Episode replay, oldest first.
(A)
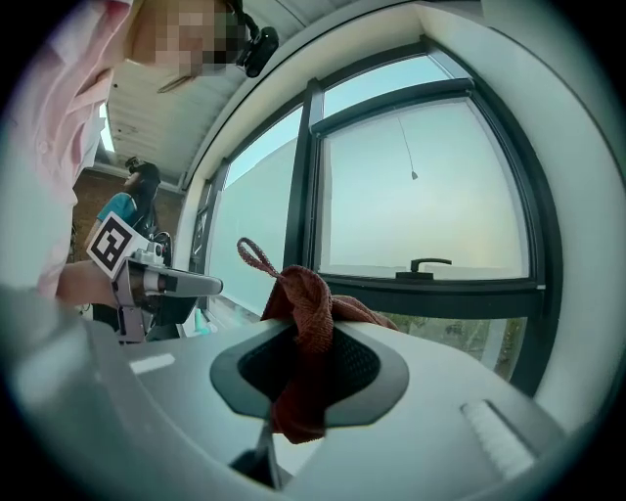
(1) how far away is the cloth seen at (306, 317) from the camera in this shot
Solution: Roughly 7.9 centimetres from the viewpoint.
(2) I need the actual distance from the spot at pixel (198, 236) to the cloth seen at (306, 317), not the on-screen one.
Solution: I get 280.9 centimetres.
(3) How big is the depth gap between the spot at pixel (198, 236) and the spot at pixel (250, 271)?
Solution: 109.0 centimetres.
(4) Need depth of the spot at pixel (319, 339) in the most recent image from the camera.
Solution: I'd estimate 7.4 centimetres.
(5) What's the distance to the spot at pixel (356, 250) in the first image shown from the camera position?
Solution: 57.5 centimetres, roughly.
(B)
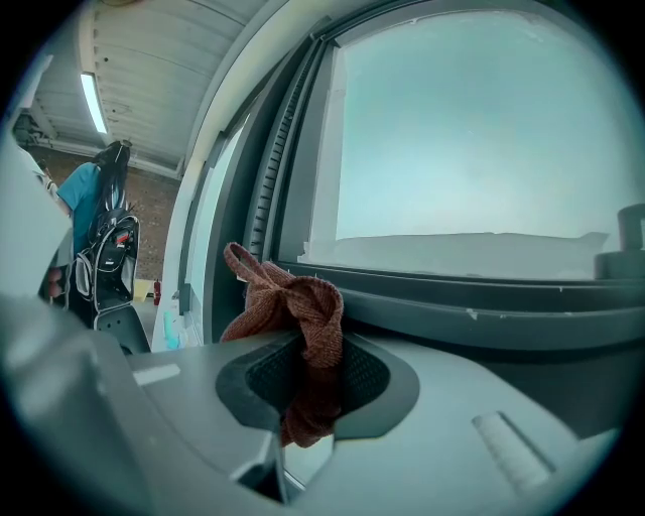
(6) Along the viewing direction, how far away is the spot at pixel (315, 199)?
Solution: Looks like 23.4 centimetres.
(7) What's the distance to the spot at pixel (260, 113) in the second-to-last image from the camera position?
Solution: 118.5 centimetres from the camera.
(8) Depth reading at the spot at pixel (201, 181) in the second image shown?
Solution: About 147.1 centimetres from the camera.
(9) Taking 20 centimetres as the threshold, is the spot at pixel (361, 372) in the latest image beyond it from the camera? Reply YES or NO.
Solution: NO.
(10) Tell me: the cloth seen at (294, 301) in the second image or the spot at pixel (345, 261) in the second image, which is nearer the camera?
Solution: The cloth seen at (294, 301) in the second image is closer.
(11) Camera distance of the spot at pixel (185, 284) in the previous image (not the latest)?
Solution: It's 15.8 centimetres away.
